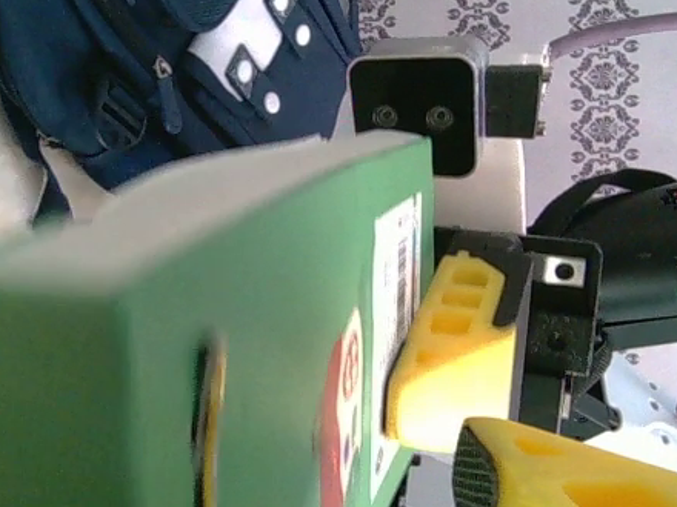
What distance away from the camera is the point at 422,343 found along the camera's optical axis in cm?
14.7

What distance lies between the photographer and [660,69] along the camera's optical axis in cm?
67.6

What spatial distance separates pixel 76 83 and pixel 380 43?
150mm

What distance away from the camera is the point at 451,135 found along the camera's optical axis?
0.649ft

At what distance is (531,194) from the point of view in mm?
731

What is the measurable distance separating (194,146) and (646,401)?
298 mm

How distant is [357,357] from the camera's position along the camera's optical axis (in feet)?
0.37

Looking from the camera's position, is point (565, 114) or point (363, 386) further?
point (565, 114)

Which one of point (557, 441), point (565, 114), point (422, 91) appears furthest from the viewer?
point (565, 114)

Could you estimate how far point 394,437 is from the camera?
0.462 ft

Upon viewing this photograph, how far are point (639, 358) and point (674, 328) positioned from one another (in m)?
0.48

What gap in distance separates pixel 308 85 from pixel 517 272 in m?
0.31

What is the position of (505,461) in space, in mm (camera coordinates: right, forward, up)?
(21, 78, -26)

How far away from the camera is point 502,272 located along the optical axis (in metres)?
0.17

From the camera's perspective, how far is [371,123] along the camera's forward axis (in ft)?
0.68

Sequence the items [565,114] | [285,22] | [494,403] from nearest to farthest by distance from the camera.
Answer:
[494,403] < [285,22] < [565,114]

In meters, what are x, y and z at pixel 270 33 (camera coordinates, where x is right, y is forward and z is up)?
(-0.045, 0.391, 0.146)

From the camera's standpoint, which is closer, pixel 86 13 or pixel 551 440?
pixel 551 440

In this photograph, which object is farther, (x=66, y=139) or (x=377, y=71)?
(x=66, y=139)

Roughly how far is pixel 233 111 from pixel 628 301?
0.781 ft

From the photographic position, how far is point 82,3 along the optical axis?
255 millimetres

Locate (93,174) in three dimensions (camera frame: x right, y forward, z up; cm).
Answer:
(-12.9, 30.7, 4.2)

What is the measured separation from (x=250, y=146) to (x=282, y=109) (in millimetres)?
46
